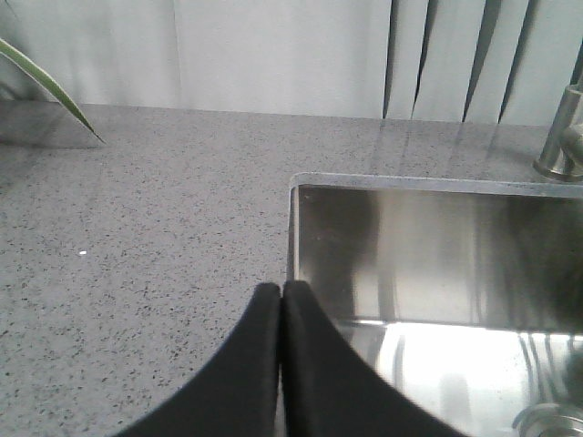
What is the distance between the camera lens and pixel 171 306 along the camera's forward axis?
30.0 centimetres

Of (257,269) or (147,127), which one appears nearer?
(257,269)

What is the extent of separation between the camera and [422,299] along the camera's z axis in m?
0.551

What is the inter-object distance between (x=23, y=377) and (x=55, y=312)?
4.9 centimetres

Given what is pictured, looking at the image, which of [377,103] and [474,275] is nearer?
[474,275]

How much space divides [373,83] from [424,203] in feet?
0.687

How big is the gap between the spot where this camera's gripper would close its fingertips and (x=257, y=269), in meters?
0.217

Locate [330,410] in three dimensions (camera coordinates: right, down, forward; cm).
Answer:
(0.7, 2.9, 6.4)

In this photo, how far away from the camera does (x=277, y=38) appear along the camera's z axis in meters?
0.587

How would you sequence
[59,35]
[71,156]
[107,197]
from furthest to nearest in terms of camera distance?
1. [59,35]
2. [71,156]
3. [107,197]

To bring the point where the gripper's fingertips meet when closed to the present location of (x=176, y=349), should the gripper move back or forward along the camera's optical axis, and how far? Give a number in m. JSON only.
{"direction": "forward", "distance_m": 0.150}

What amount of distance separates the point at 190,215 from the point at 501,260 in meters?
0.359

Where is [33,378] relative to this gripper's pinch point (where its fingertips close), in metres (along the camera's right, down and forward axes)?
(-0.137, 0.068, 0.130)

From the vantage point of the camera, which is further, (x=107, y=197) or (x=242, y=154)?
(x=242, y=154)

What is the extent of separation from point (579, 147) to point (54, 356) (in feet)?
1.585

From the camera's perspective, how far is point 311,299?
4.08 inches

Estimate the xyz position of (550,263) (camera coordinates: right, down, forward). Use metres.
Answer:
(0.307, 0.071, 0.516)

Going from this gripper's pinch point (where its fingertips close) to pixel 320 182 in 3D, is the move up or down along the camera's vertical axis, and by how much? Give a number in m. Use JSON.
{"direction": "up", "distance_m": 0.050}

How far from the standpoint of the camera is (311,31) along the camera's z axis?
0.581 meters

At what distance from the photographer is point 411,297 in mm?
549

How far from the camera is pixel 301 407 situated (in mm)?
66

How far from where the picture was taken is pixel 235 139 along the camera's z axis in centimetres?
54.6

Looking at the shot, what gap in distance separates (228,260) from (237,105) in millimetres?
343

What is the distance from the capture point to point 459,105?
0.614 metres

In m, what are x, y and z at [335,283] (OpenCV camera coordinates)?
(0.064, 0.097, 0.530)

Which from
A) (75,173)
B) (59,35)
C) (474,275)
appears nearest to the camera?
(75,173)

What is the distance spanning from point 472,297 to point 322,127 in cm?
27.9
